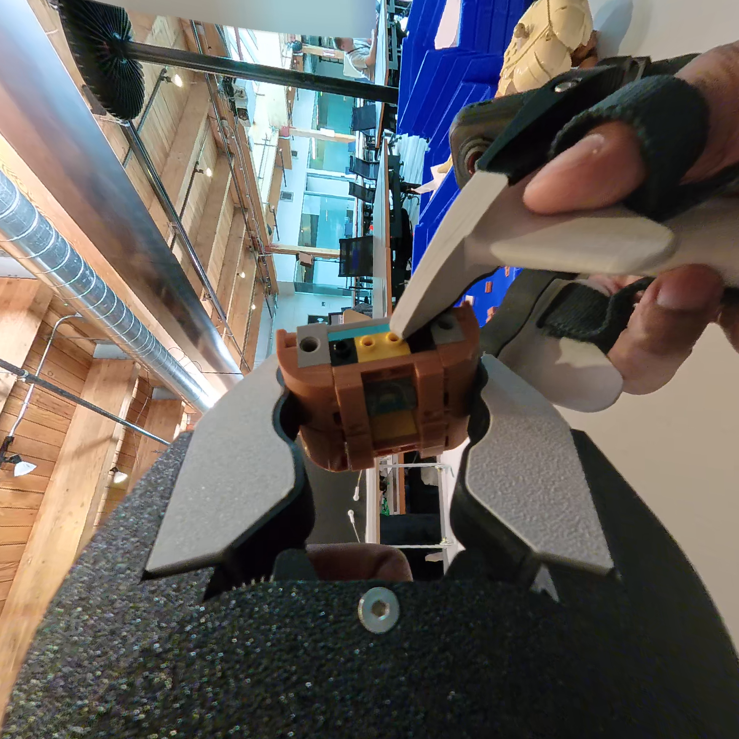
What depth does the camera see the white table at [679, 521] at? No need to be exact.
Answer: Somewhere near 22 cm.
How distant is the surface at [505, 335] from the brown lego build at [385, 368]? No need to be exact.
Answer: Just about 7 cm.
Is the separation between the surface at [733, 299] and the camera under 7 cm? Reply YES or NO.
Answer: NO
does the camera sit more than 36 cm from the surface at [505, 335]
Reply YES or NO.
Answer: NO
Give the depth of the surface at [614, 223] relative to the camera. No need to be exact.
Answer: It's 9 cm away.
Depth of the brown lego build at [385, 368] from the viewer? No need to be exact.
Answer: Roughly 10 cm from the viewpoint.
If I'm looking through this camera, how far away is the surface at [157, 147]? No need to be exact.
Answer: The camera is 450 cm from the surface at [157, 147].
Where along the depth axis is the surface at [540, 138], counting from the camera? No need to be exact.
Answer: 10 cm from the camera.
